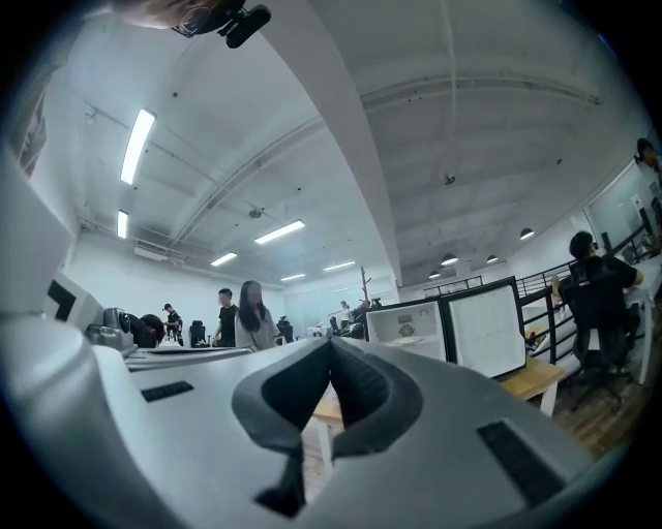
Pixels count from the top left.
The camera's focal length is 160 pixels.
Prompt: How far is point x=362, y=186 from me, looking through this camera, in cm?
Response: ~115.2 centimeters

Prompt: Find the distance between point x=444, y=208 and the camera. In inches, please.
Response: ~139.4 inches

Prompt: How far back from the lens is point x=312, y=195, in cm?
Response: ~308.1 centimeters

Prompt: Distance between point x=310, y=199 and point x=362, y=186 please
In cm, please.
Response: ~226.6 centimeters

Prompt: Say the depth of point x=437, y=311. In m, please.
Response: ~0.659 meters

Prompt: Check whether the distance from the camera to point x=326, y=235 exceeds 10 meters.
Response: nope

